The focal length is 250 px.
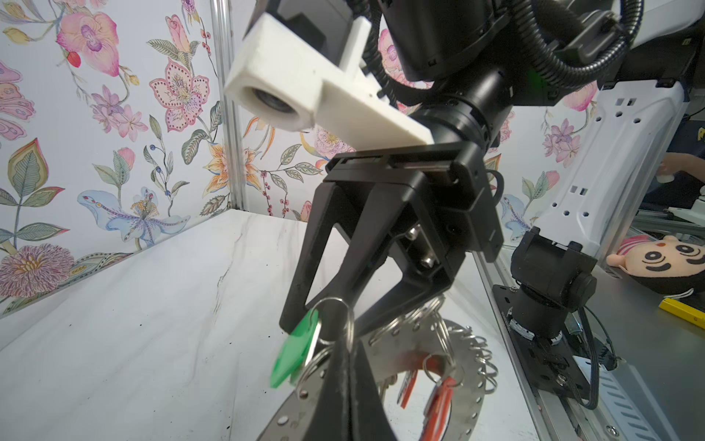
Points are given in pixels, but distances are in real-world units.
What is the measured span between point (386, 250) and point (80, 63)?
24.89 inches

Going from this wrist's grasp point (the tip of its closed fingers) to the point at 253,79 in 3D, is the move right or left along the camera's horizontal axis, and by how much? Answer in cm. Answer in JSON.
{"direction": "left", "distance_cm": 3.0}

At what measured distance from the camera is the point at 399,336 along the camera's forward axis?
0.403 feet

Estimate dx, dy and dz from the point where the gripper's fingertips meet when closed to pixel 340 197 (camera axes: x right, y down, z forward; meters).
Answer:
(-0.004, -0.060, 0.052)

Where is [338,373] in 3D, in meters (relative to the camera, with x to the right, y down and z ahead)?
(-0.003, 0.045, 0.074)

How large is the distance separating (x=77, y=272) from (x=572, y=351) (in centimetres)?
84.7

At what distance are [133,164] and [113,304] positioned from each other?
28.5 cm

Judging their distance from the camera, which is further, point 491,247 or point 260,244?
point 260,244

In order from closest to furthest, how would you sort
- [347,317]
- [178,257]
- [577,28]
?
[347,317]
[577,28]
[178,257]

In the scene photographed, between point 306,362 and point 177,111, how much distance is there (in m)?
0.71

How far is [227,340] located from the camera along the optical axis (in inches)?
13.52

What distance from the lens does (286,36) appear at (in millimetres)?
81

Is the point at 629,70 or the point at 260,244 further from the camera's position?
the point at 260,244

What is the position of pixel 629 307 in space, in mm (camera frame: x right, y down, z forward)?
(518, 162, 456)

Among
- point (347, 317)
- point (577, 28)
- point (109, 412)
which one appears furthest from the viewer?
point (109, 412)

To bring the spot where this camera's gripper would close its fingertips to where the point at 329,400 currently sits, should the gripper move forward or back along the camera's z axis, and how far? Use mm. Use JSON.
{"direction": "back", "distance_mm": 28}

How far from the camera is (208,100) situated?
691mm

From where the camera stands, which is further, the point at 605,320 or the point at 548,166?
the point at 548,166

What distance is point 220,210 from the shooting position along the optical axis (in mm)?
791

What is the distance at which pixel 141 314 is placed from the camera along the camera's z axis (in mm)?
375

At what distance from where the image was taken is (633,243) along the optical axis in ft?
1.80

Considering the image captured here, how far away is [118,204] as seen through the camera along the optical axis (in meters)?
0.51

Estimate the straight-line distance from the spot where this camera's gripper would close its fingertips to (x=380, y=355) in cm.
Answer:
3.3

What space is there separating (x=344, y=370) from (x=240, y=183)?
0.84 m

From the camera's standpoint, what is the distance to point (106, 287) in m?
0.42

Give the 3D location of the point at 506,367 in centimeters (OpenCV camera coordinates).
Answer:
(21.1, 19.3, 33.1)

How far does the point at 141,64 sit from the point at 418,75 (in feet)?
2.08
